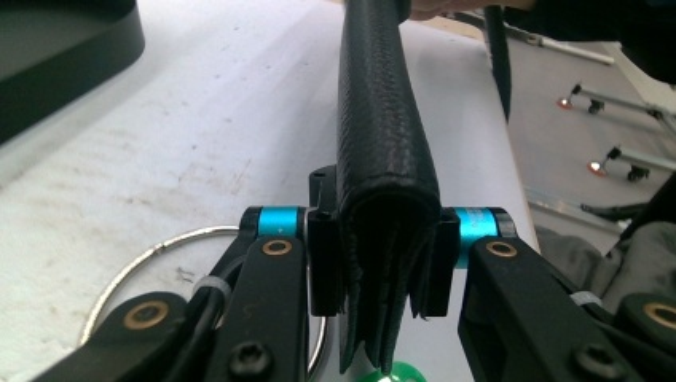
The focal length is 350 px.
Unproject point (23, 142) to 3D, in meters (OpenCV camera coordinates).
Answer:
(-0.165, -0.025, 0.180)

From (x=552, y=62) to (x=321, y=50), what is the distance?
2.773 meters

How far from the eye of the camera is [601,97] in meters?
2.050

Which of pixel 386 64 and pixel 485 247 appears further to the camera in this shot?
pixel 386 64

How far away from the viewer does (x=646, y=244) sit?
315 mm

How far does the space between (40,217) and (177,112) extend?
3.75 inches

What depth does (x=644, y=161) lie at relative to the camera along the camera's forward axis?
1.556 meters

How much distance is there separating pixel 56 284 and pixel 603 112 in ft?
8.460

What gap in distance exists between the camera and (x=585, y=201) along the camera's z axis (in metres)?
1.418

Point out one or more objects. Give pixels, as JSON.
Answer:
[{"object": "thin metal ring", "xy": [155, 252]}]

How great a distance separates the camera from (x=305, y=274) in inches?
2.64

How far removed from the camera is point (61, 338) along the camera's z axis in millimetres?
121

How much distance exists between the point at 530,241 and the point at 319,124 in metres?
0.145

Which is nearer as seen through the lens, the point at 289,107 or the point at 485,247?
the point at 485,247

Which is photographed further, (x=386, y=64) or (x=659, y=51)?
(x=659, y=51)

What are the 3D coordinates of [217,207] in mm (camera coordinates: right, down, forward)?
(-60, 8, 171)

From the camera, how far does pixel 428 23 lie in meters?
0.418

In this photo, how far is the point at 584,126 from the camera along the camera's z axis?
6.120 ft
